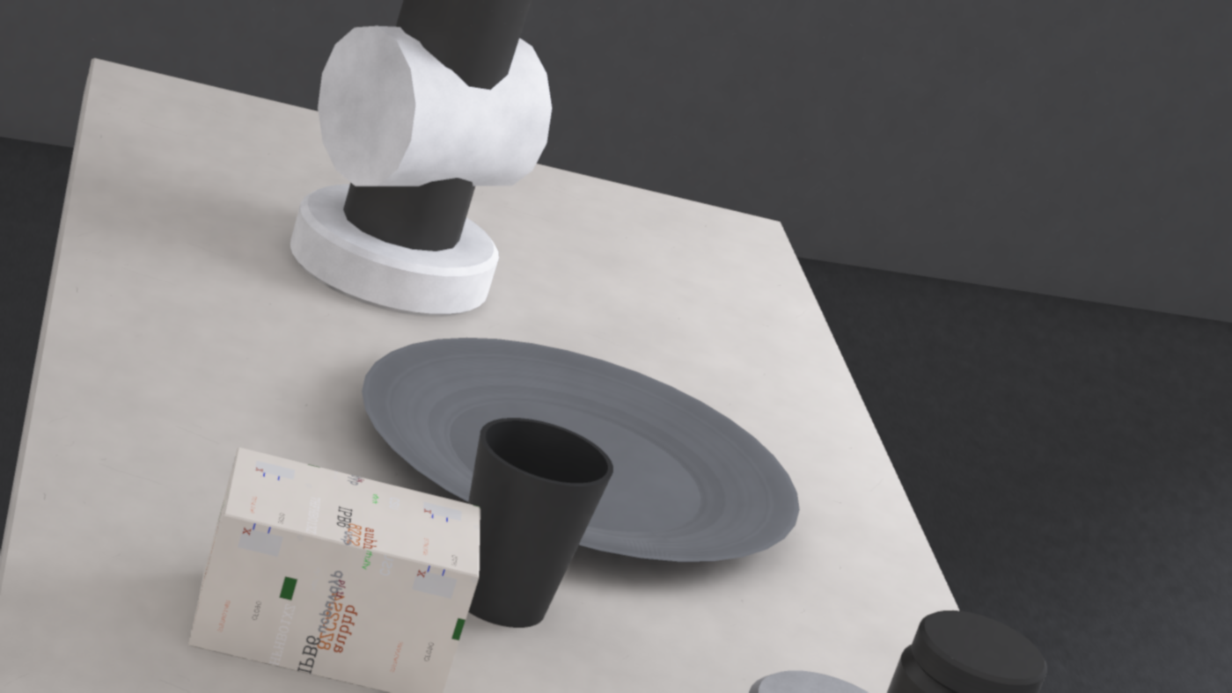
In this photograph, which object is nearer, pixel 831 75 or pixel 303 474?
pixel 303 474

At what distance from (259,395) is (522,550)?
25.8 centimetres

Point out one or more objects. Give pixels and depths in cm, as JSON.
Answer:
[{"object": "plate", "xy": [638, 419], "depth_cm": 167.8}, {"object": "box", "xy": [338, 576], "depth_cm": 128.4}]

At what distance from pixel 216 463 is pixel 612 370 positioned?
321mm

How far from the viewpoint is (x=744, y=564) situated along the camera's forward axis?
1554 millimetres

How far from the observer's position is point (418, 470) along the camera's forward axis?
4.908ft

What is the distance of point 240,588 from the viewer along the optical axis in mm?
1284

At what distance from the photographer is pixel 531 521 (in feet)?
4.500

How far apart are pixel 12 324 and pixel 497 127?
1.842 metres

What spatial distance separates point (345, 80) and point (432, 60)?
6.7 cm

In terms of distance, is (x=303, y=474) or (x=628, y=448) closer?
(x=303, y=474)

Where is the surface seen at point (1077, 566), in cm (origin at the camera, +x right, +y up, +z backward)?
(63.1, -30.2, -371.7)

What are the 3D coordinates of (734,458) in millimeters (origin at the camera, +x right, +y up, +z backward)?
(72, -68, -1652)

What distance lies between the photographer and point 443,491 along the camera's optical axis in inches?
60.10

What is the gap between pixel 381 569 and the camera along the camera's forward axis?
4.209ft

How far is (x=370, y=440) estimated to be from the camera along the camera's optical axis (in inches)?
61.36

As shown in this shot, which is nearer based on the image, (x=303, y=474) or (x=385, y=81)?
(x=303, y=474)

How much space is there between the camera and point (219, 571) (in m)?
1.280
